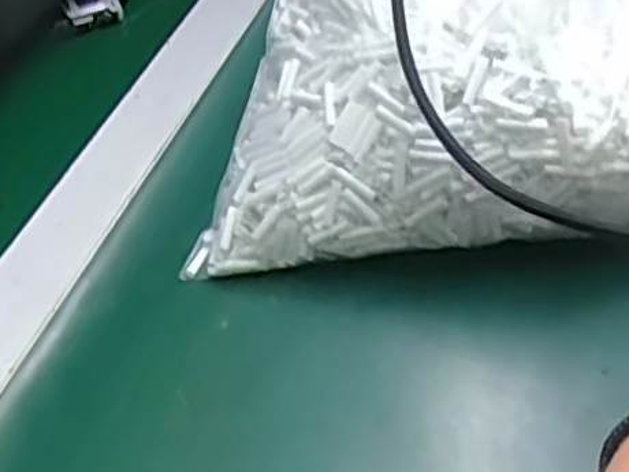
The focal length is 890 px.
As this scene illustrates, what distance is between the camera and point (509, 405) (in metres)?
0.41

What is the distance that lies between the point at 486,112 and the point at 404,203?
0.184 feet

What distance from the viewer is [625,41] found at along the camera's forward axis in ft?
1.34

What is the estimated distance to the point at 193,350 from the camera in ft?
1.40

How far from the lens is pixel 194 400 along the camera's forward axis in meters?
0.41

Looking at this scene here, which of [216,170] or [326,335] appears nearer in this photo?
[326,335]

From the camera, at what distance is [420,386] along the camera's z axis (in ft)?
1.34

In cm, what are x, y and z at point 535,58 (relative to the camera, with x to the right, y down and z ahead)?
(9.8, -7.9, 39.7)

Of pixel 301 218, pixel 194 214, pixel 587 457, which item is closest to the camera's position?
pixel 587 457

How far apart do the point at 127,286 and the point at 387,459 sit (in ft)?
0.53

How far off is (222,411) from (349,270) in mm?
97

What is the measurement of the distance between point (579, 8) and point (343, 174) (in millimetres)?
144

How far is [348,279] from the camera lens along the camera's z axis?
1.468 ft

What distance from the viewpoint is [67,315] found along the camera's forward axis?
444mm

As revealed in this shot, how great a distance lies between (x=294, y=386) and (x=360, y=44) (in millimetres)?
164

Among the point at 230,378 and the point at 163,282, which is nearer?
the point at 230,378

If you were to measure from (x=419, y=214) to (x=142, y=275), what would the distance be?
0.482 feet

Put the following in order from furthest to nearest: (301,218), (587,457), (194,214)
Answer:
(194,214)
(301,218)
(587,457)

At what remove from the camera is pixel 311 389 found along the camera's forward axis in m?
0.41

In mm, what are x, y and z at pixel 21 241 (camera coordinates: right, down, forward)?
(-162, 3, 490)

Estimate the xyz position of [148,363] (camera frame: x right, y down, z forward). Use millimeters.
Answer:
(-79, 60, 424)

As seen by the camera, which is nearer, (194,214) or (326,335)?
(326,335)

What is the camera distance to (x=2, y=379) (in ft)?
1.39
